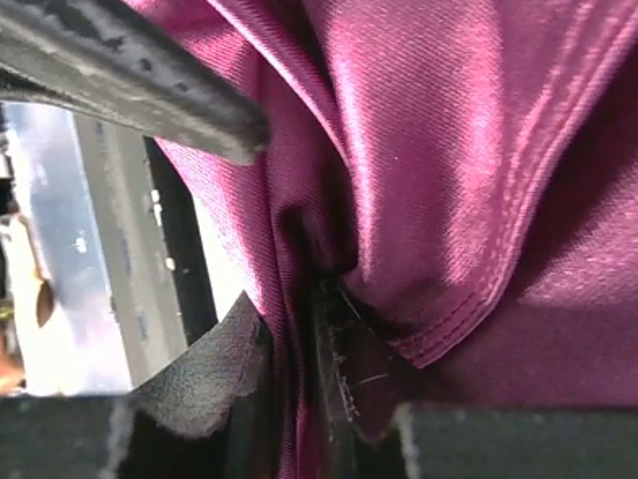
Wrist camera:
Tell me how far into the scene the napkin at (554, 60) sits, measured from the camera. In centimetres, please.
8.8
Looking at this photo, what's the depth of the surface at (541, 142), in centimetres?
9.3
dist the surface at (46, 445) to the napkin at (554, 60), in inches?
3.1
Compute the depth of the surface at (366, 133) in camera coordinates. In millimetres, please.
107
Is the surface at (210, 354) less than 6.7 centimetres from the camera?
no
